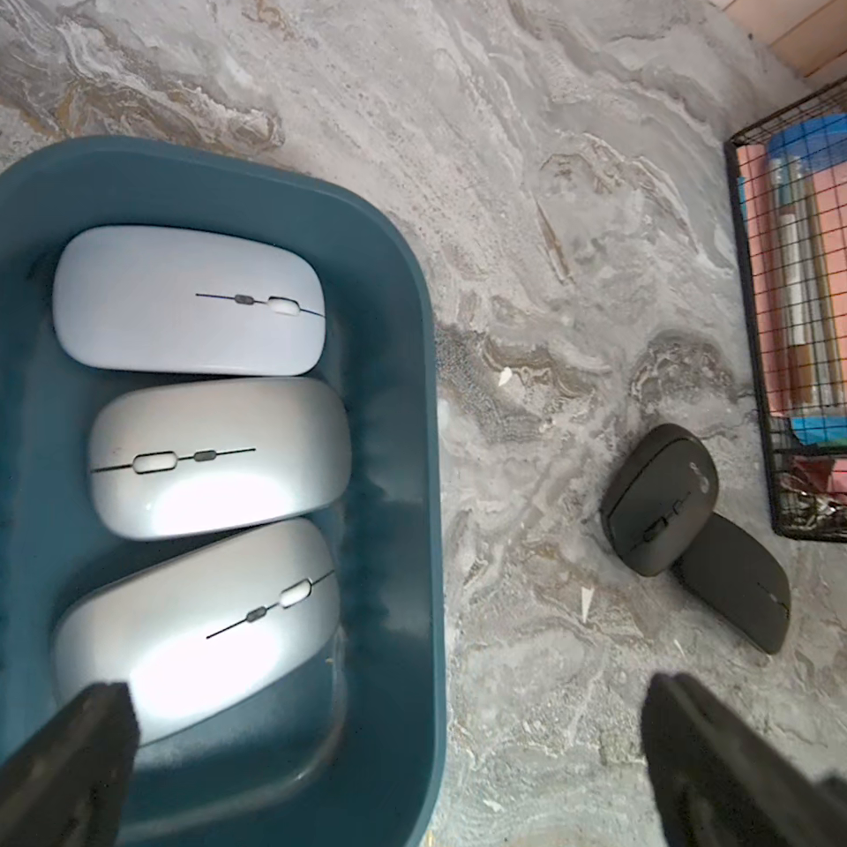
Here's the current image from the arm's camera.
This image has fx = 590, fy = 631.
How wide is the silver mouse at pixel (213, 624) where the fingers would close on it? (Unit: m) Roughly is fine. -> I'd say 0.06 meters.
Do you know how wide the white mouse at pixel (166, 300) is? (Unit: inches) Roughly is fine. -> That'd be about 2 inches.
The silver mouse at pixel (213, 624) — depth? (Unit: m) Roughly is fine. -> About 0.23 meters from the camera.
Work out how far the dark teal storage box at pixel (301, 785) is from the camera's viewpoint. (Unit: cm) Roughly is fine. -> Depth: 25 centimeters.
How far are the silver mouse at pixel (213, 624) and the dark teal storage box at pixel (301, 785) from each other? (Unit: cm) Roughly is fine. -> 8 centimeters
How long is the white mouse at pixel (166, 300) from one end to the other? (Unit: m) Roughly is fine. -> About 0.11 meters, I think.
